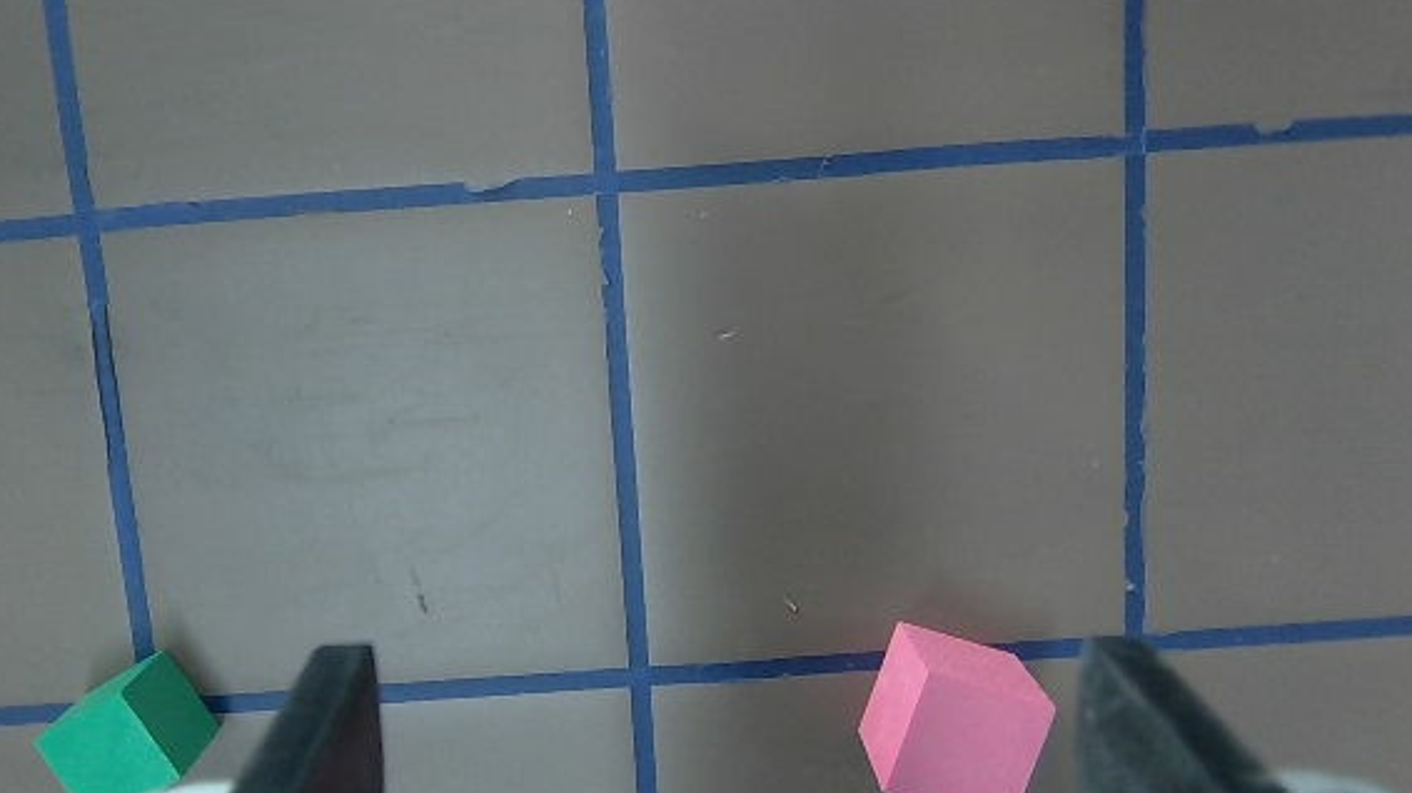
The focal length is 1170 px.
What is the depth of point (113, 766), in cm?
52.0
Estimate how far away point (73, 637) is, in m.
0.565
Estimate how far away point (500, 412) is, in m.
0.546
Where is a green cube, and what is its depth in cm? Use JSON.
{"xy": [128, 729], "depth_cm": 51.8}
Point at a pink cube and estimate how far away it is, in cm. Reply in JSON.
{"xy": [956, 719], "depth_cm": 49.7}
